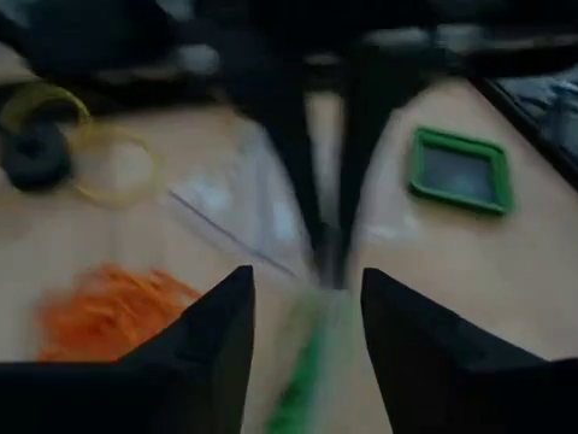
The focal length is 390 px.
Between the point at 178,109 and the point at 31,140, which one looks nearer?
the point at 31,140

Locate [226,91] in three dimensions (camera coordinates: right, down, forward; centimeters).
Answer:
(-1.9, -3.8, 11.8)

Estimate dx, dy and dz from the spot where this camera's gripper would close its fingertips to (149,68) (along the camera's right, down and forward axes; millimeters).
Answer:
(-54, -72, 27)

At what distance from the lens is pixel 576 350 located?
0.35 meters

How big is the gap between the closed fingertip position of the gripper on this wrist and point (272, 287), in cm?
25.0

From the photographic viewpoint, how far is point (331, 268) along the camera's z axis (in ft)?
0.45

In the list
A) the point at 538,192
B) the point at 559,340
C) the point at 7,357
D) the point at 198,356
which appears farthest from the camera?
the point at 538,192

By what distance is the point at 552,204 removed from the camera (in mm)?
463

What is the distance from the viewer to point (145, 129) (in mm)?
461

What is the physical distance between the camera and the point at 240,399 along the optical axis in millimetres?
88

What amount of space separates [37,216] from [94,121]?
144 millimetres

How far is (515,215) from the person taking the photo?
17.57 inches

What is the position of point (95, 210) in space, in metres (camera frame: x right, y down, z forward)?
(-0.195, -0.007, 0.383)

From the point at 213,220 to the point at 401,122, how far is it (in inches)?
11.36

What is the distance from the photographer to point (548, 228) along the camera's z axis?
44.0cm

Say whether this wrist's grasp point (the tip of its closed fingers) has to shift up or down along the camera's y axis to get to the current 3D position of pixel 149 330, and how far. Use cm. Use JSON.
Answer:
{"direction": "down", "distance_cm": 7.1}

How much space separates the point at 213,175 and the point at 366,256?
0.18 m

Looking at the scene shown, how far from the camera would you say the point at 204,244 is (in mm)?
374

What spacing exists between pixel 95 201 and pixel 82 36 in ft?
1.01

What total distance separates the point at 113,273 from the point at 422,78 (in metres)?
0.30

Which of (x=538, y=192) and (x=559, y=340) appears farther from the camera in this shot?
(x=538, y=192)

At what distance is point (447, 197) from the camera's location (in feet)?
1.40

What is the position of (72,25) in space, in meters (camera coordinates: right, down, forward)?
(-0.066, -0.058, 0.115)

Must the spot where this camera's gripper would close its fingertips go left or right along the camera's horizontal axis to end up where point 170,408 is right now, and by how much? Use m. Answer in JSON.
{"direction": "left", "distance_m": 0.018}

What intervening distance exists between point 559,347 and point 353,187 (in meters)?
0.33

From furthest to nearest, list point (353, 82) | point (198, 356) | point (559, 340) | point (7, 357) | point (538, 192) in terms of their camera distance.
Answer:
point (538, 192), point (559, 340), point (7, 357), point (353, 82), point (198, 356)

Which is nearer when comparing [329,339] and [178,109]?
[329,339]
